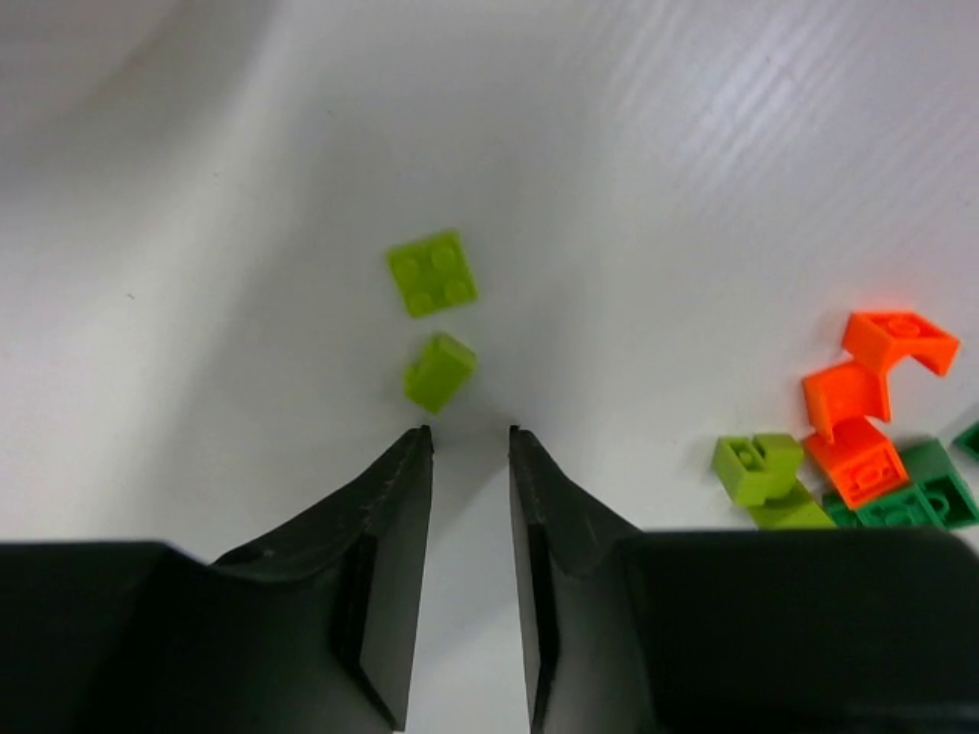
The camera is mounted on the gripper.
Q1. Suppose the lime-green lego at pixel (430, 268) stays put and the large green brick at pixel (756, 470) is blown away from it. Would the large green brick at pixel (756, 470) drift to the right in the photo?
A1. Yes

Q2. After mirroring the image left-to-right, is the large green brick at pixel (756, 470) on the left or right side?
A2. Left

